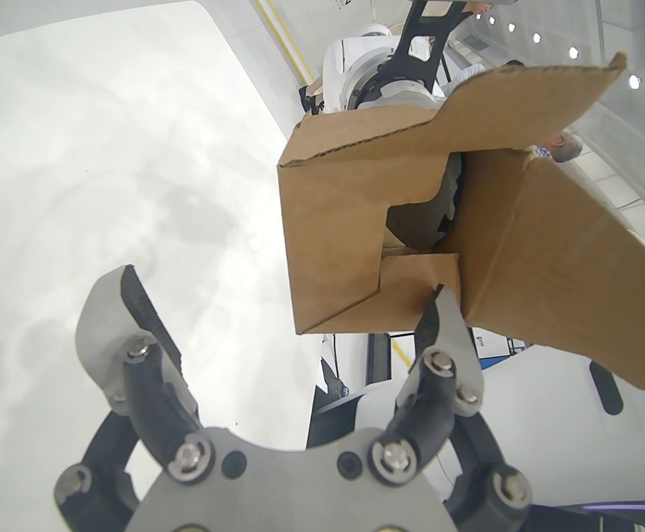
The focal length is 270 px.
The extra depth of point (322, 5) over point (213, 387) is 188.9 cm.
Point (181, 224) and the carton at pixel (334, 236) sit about 28.7 cm from each other.
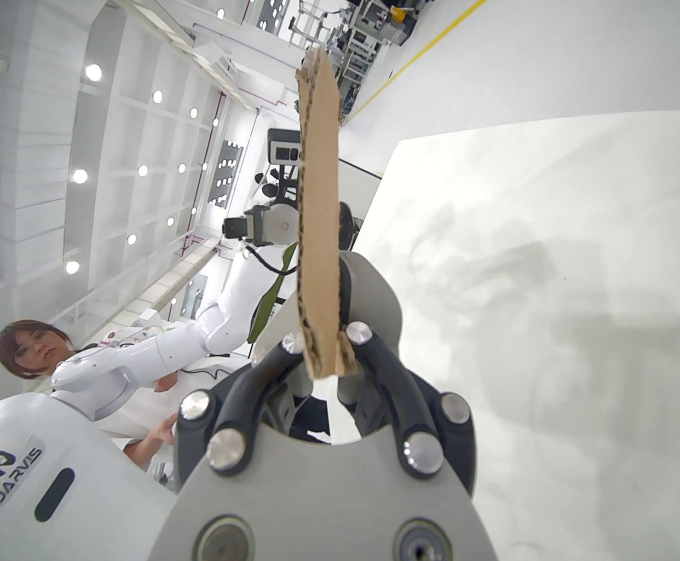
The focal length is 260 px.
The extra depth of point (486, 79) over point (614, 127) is 114.4 cm.
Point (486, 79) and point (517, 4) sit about 46.9 cm from each other.
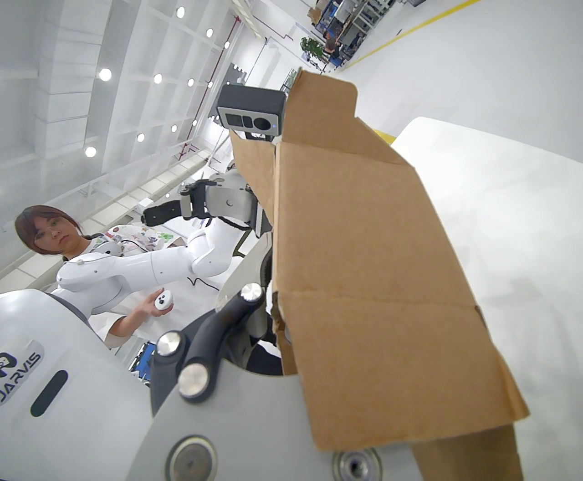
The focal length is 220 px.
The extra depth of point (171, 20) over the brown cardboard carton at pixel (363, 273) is 406.8 cm.
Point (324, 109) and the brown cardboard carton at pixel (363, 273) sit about 8.9 cm from each other.
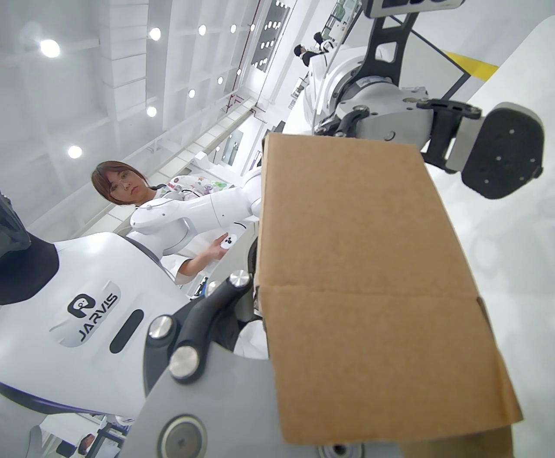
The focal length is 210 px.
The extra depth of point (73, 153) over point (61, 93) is 56.0 cm.
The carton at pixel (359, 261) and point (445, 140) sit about 14.0 cm from each other.
